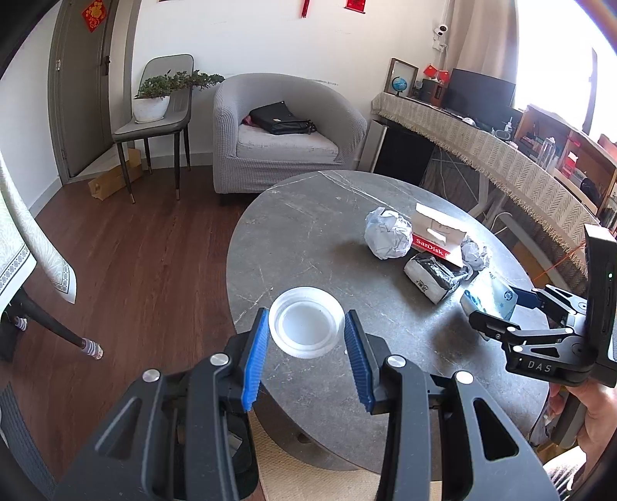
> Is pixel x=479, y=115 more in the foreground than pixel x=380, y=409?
No.
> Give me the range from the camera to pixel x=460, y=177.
It's 130.9 cm away.
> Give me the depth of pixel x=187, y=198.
117.1 cm from the camera.
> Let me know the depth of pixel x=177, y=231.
97.2 cm, roughly.
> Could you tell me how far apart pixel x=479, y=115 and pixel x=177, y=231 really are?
187.1 cm
